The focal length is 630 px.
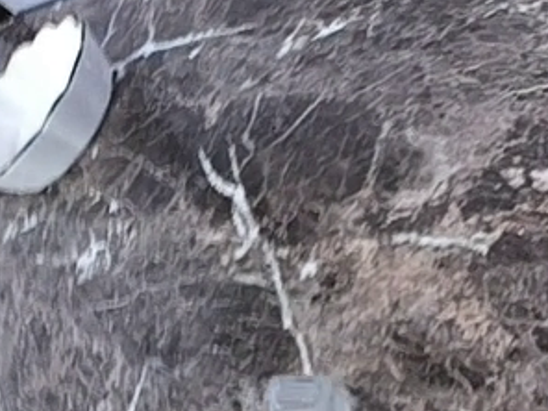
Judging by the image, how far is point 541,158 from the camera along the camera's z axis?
0.769 ft

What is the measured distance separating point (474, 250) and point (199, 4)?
28.5 centimetres

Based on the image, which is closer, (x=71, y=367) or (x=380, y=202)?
(x=380, y=202)

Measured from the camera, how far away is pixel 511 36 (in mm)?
269

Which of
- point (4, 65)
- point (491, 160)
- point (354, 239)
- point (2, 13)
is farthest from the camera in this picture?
point (2, 13)

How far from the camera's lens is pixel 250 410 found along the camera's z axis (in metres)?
0.259

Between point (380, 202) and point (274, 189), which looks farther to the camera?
point (274, 189)

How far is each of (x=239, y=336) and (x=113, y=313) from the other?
0.300 ft

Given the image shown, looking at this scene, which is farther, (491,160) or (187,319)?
(187,319)

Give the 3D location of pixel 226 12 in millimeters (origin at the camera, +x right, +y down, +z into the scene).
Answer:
(-32, -128, 406)

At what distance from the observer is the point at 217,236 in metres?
0.316

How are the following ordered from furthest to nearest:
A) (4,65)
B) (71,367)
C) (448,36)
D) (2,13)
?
(2,13) > (4,65) > (71,367) > (448,36)

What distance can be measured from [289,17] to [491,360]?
0.777ft

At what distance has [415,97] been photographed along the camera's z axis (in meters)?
0.284

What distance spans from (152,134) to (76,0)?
0.264m

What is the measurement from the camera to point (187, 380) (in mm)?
285

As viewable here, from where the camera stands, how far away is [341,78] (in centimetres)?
31.7

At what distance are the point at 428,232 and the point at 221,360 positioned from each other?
4.28 inches

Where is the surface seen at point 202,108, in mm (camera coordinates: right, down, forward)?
(-42, -57, 371)

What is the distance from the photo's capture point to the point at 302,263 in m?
0.277

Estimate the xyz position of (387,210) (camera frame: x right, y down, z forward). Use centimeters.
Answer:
(4.8, 0.2, 26.5)

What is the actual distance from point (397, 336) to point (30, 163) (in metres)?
0.281

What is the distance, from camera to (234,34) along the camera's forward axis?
0.389 m
